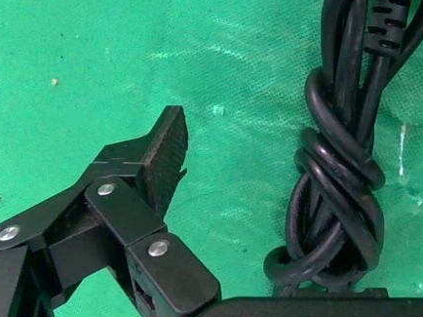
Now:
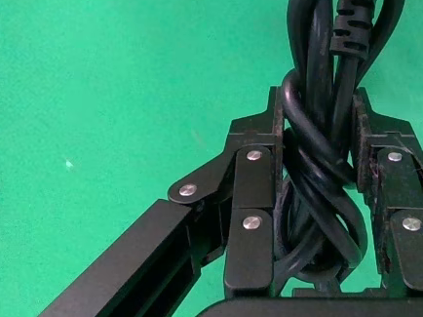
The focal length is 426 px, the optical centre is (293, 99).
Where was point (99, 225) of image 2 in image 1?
out of view
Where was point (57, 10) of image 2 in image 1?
out of view
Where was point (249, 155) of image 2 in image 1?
on the gripper
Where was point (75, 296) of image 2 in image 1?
on the gripper
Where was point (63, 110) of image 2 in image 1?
out of view
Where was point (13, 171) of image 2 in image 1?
out of view
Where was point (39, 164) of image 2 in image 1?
out of view
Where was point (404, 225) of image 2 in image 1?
on the gripper
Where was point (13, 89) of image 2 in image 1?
out of view
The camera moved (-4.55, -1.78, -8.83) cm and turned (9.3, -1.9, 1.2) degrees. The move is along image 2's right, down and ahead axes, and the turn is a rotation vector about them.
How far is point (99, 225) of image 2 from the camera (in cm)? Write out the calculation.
In image 1: out of view, so can't triangulate
Estimated depth ≈ 29.5 cm
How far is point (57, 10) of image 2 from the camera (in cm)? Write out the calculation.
In image 1: out of view, so can't triangulate
Estimated depth ≈ 30.1 cm
